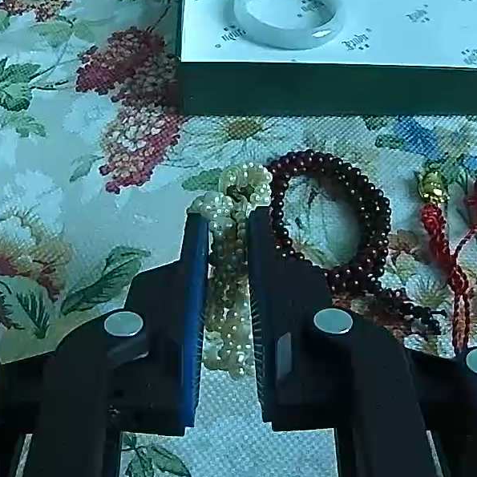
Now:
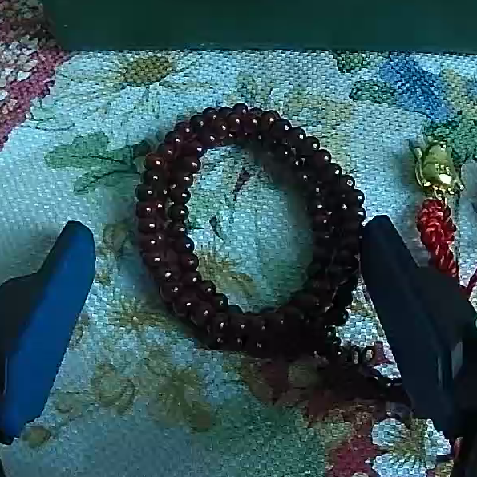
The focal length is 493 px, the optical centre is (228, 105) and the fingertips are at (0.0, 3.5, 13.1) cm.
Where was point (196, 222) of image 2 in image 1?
[287, 221]
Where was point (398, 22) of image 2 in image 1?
[406, 96]
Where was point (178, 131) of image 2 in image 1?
[271, 167]
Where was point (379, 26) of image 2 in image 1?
[393, 99]
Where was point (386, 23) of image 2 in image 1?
[397, 97]
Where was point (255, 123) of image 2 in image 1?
[320, 161]
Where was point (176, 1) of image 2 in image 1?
[262, 84]
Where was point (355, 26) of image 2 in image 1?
[377, 99]
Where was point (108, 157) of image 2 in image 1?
[225, 184]
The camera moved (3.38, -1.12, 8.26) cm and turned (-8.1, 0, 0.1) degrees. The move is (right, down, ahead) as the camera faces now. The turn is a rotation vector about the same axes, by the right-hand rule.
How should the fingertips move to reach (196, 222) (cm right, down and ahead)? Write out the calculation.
Same point in image 1: (287, 221)
Lens distortion: small
Without the rotation = (287, 221) rotated by (8.1, 0, -0.1) degrees = (286, 149)
Disparity in x = 286 − 196 = 90 px
Pixels from centre = 286 − 228 = 58 px
Depth = (focal length × move right − pixels from centre × move ahead) / disparity = (493 × 3.38 − 58 × 8.26) / 90 = (1666.34 − 479.08) / 90 = 1187.26 / 90 = 13.2 cm
Right of the camera = (x − centre x) × depth / focal length = (196 − 228) × 13.2 / 493 = -0.9 cm
Down from the camera = (y − centre y) × depth / focal length = (222 − 105) × 13.2 / 493 = 3.1 cm
Offset = (right, down, depth) − fingertips = (-0.9, 3.1, 13.2) − (0.0, 3.5, 13.1) = (-0.9, -0.4, 0.1) cm
Would closing now pinch that exact spot? yes
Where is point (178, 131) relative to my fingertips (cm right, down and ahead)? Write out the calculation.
Same point in image 1: (271, 167)
Lens distortion: small
Without the rotation = (271, 167) rotated by (8.1, 0, -0.1) degrees = (271, 97)
Disparity in x = 271 − 178 = 93 px
Pixels from centre = 271 − 228 = 43 px
Depth = (focal length × move right − pixels from centre × move ahead) / disparity = (493 × 3.38 − 43 × 8.26) / 93 = (1666.34 − 355.18) / 93 = 1311.16 / 93 = 14.1 cm
Right of the camera = (x − centre x) × depth / focal length = (178 − 228) × 14.1 / 493 = -1.4 cm
Down from the camera = (y − centre y) × depth / focal length = (131 − 105) × 14.1 / 493 = 0.7 cm
Offset = (right, down, depth) − fingertips = (-1.4, 0.7, 14.1) − (0.0, 3.5, 13.1) = (-1.4, -2.8, 1.0) cm
Would closing now pinch that exact spot? no
